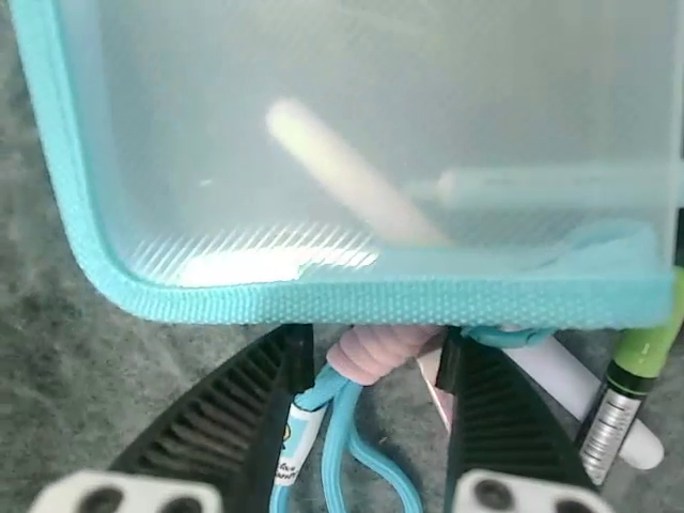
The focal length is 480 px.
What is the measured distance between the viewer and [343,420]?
0.466 ft

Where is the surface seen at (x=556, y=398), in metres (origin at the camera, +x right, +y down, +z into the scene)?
(0.058, 0.040, 0.138)

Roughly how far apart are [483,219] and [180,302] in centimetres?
7.9

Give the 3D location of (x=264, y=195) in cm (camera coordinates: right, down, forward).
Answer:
(-2.3, -1.6, 12.6)

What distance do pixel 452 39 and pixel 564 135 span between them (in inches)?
1.39

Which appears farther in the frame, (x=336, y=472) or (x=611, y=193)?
(x=336, y=472)

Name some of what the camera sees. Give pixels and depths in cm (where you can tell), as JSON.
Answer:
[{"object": "pale teal pen", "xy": [556, 187], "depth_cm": 11.7}, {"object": "small tag", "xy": [292, 454], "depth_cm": 14.5}, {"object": "green-capped marker", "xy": [641, 359], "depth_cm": 12.8}, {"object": "white stick", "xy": [342, 171], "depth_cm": 12.3}, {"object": "white pen", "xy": [577, 389], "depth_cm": 13.8}, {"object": "turquoise cord", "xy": [341, 428]}]

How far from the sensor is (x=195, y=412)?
0.092m

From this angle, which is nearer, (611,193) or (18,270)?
(611,193)

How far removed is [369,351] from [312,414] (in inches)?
1.07

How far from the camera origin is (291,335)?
0.118 meters

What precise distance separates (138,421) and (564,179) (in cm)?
14.2

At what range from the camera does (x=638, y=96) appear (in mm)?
113

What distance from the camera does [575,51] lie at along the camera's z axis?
111 millimetres

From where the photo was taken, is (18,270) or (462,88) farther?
(18,270)

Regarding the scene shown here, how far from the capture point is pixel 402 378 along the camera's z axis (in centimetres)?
14.1

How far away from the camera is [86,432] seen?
6.05 inches

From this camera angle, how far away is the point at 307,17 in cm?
11.2
